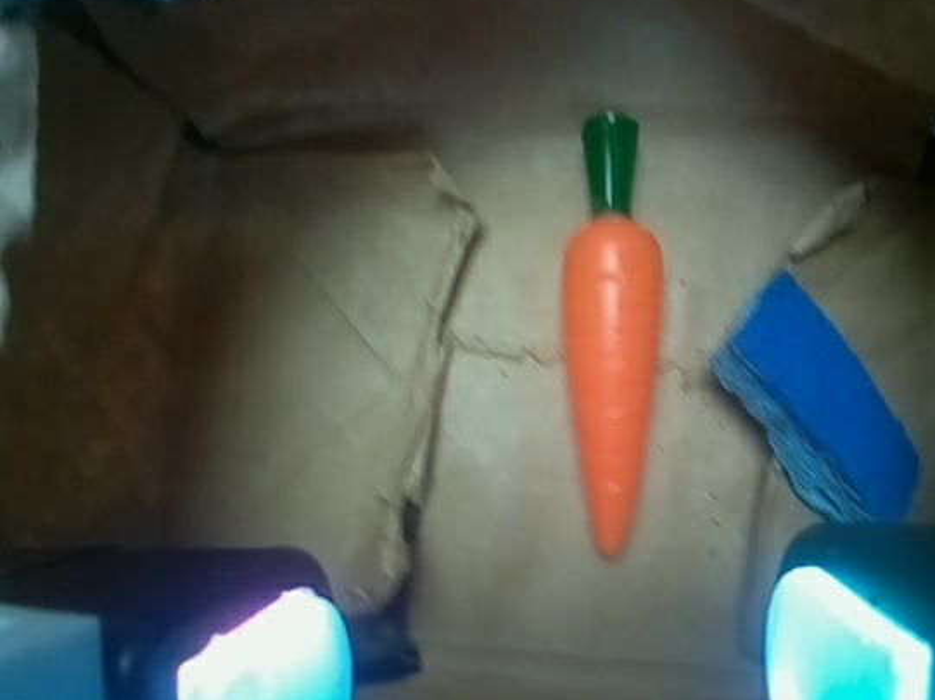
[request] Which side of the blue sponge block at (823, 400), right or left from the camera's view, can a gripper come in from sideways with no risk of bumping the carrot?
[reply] right
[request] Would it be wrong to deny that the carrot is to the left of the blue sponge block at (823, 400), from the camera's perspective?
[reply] yes
